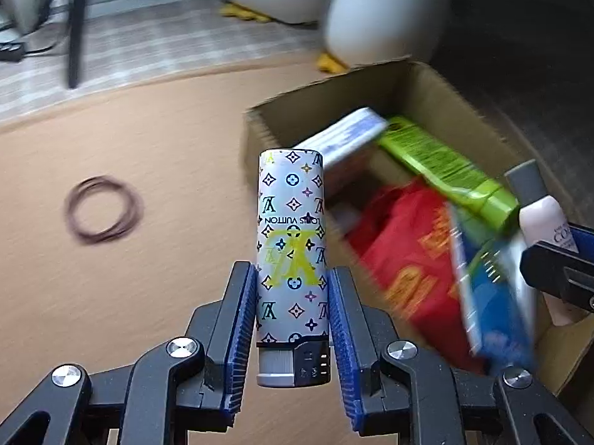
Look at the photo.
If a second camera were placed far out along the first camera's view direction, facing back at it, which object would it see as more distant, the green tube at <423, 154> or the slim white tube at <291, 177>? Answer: The slim white tube.
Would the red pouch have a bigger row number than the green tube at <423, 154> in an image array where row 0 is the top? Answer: Yes.
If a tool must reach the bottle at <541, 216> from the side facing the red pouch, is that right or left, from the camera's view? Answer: Left.
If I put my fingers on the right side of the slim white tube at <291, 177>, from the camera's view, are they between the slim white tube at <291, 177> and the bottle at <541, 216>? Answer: Yes.
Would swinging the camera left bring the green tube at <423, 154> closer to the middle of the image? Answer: No.
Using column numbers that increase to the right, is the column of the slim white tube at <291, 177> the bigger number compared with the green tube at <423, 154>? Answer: No.
